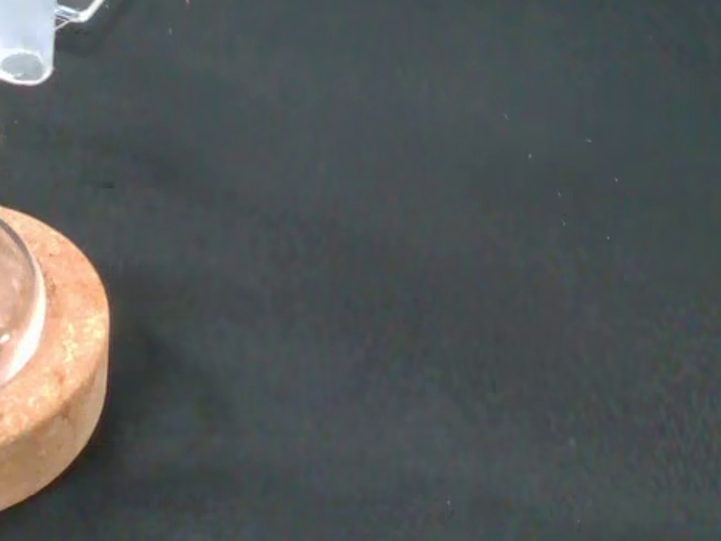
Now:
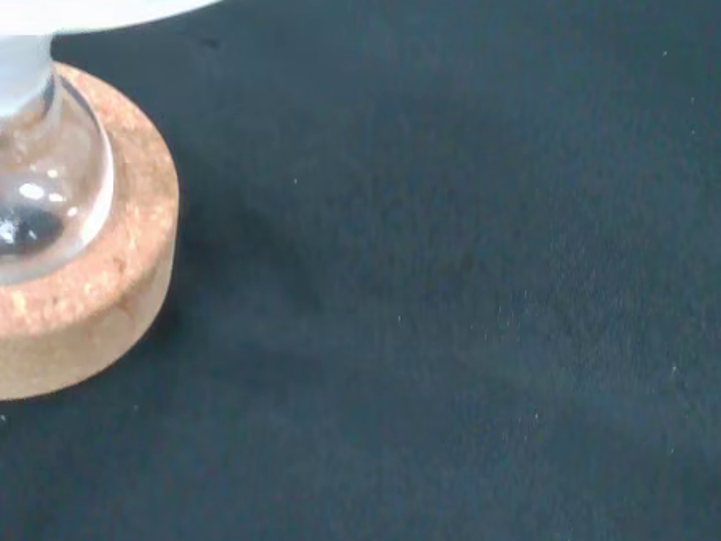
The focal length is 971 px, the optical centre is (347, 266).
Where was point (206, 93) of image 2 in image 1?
[124, 215]
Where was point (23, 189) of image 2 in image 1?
out of view
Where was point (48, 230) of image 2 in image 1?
out of view
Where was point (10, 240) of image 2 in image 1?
out of view
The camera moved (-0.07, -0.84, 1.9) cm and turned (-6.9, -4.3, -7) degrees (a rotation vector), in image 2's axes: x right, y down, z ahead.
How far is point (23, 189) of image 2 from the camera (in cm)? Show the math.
Match in image 1: out of view, so can't triangulate
Estimated depth ≈ 19.2 cm
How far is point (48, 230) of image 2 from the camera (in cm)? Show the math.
Match in image 1: out of view, so can't triangulate
Estimated depth ≈ 19.8 cm
